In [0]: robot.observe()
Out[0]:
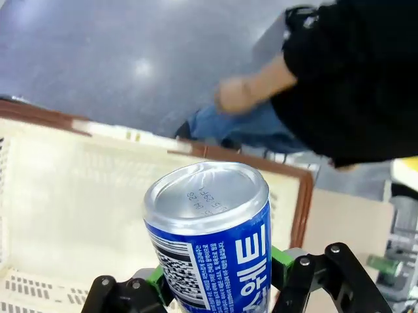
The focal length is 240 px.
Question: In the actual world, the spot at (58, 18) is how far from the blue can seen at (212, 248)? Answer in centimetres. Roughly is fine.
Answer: 136

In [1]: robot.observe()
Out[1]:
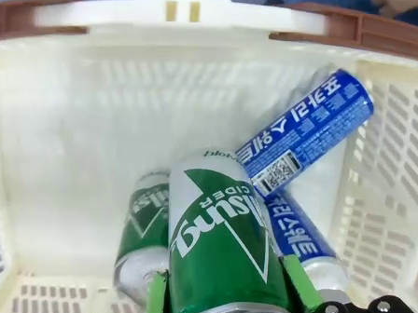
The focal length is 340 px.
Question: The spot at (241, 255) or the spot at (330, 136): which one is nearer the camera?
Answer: spot at (241, 255)

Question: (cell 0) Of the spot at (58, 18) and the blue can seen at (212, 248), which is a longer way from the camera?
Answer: spot at (58, 18)

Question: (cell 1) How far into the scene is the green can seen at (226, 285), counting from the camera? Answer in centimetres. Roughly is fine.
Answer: 11

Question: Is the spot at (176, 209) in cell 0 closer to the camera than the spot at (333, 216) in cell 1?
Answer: yes

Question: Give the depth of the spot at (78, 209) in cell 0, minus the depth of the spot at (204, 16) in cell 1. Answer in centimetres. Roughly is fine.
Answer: 22

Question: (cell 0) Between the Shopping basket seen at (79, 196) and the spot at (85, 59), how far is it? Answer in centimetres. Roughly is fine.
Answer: 95

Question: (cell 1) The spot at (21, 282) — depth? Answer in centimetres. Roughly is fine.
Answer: 30

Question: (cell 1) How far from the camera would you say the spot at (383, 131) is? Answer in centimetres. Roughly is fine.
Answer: 29

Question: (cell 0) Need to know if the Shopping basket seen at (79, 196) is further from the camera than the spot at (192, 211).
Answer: yes

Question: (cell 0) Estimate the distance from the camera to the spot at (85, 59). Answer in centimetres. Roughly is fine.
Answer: 99

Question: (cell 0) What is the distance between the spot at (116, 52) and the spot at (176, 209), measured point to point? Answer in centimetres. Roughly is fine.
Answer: 120

